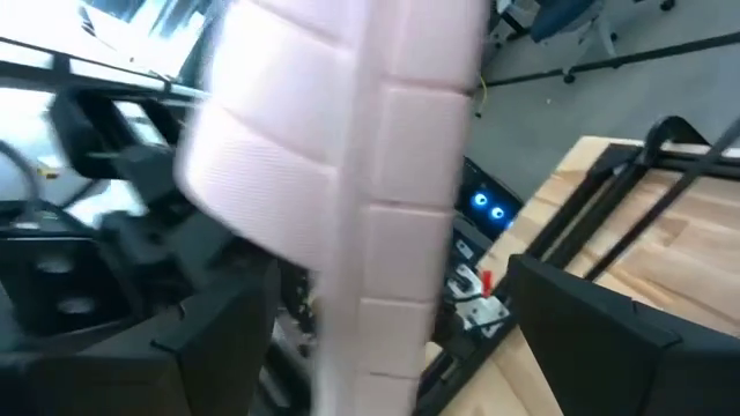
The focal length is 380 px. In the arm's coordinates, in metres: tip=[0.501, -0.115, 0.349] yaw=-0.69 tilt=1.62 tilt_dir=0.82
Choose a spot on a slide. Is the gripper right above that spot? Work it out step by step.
Slide: at (347, 173)
Where the gripper would land: below the image
Offset right in the image ≈ 0.016 m
Offset up in the image ≈ -0.021 m (measured in the arm's xy plane; from this camera angle, the point appears above the landing spot)
Image right, in the arm's axes = (cos(yaw), sin(yaw)) = (cos(-0.69), sin(-0.69)) = (0.771, -0.637)
Image up, in the arm's axes = (-sin(yaw), cos(yaw)) = (0.637, 0.771)
Move = offset right × image right + offset up × image up = 0.016 × (0.771, -0.637) + (-0.021) × (0.637, 0.771) = (-0.001, -0.026) m
Goal = tip + move = (0.501, -0.115) + (-0.001, -0.026) = (0.500, -0.141) m
Length of the move = √((-0.001)² + (-0.026)²) = 0.026 m
Lined up (within 0.02 m)? 0.026 ≥ 0.02, so no
